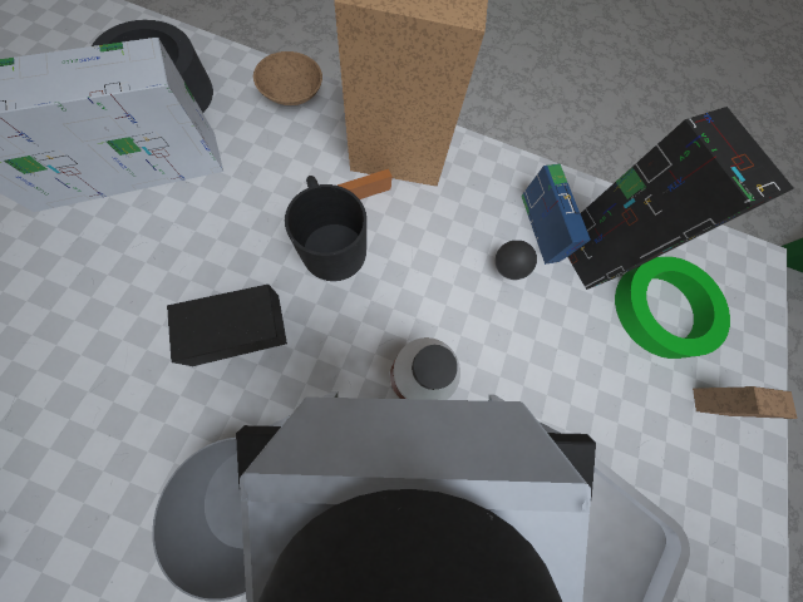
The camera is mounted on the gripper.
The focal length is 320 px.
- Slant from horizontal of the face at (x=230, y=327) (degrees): 0
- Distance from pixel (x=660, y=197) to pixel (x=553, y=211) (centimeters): 9.6
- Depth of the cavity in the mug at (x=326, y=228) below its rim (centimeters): 6.6
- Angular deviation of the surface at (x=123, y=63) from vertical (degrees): 90
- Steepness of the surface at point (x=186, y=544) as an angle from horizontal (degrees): 73
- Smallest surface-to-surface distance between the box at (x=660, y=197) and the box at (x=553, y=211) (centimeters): 0.5
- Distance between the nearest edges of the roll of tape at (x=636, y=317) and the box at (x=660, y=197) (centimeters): 0.6
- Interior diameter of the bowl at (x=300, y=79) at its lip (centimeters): 7.6
